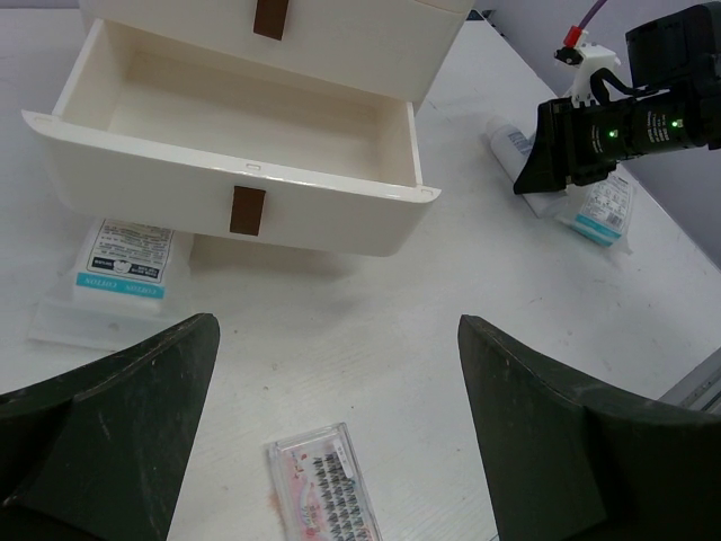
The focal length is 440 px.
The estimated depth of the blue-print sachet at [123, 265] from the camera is 336 millimeters.
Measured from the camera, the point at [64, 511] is 73 millimeters away.
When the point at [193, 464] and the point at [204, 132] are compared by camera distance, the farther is the point at [204, 132].
